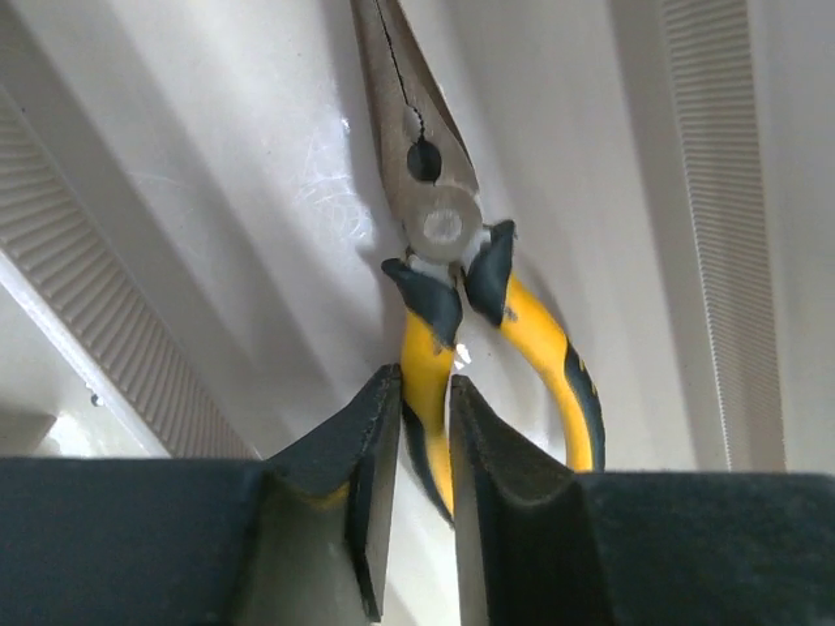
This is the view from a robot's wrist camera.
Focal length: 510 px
* **the handle located at (497, 294) lateral offset from jaws (inches; positive means right):** 0.7
